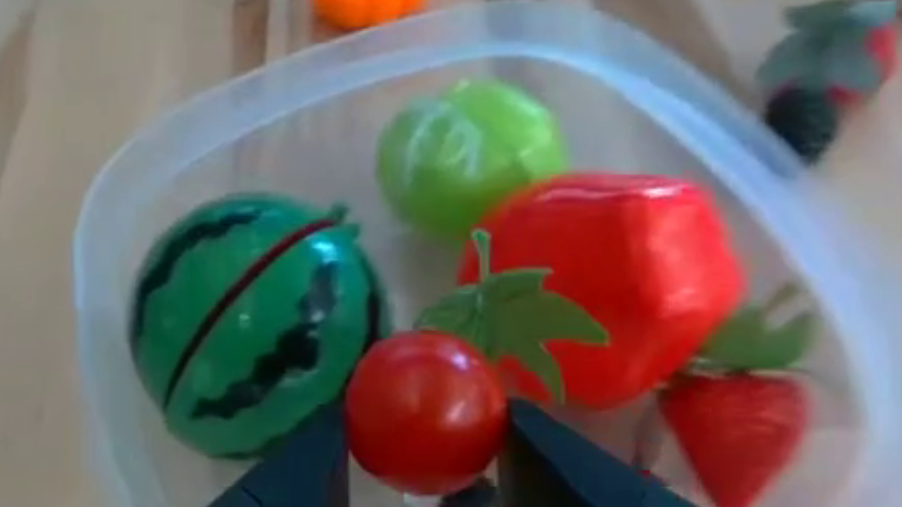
Need the left-right offset of the small red tomato at (425, 407) wrt the fingertips.
0.3 cm to the left
